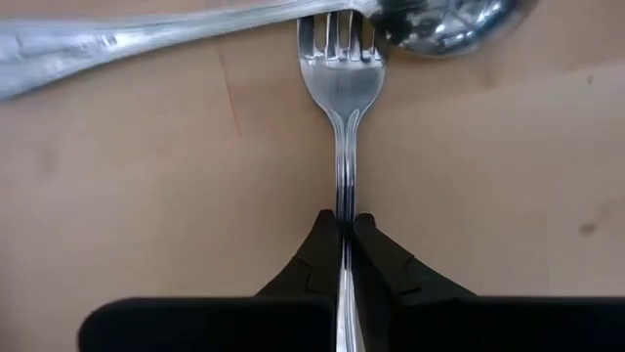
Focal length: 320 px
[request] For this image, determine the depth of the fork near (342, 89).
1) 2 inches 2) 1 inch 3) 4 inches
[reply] 3
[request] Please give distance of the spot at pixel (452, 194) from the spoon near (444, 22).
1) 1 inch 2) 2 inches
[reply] 2
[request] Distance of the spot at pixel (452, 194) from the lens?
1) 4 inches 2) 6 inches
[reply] 1
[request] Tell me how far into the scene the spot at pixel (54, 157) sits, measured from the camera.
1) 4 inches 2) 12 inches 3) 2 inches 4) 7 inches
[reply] 1
